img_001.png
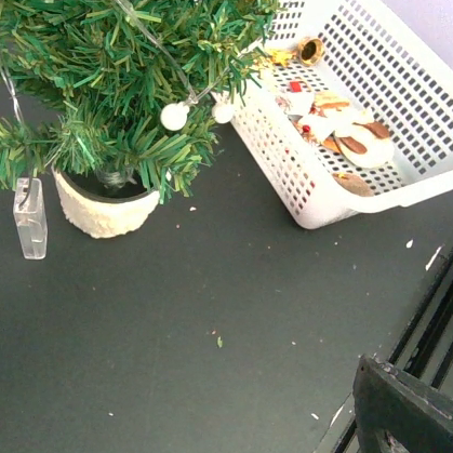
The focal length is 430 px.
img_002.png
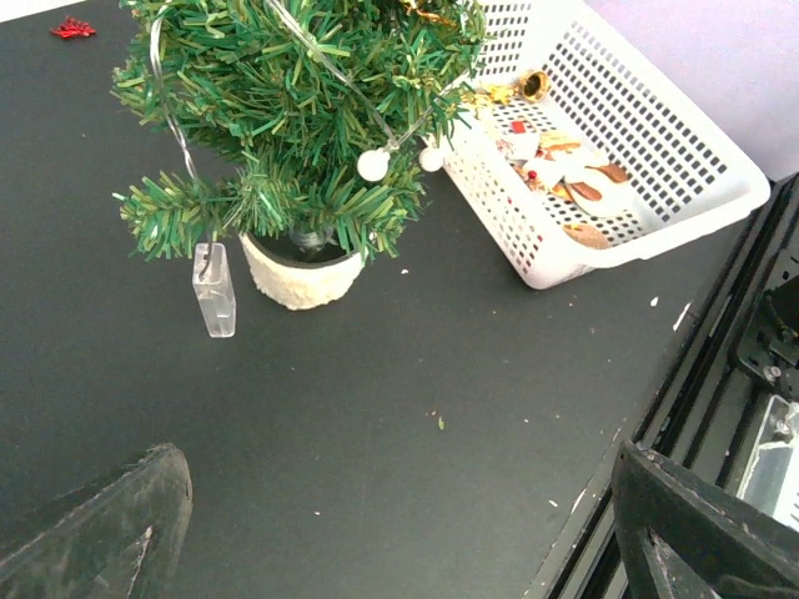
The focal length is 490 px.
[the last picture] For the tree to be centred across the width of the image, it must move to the right.
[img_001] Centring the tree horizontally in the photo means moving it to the right.
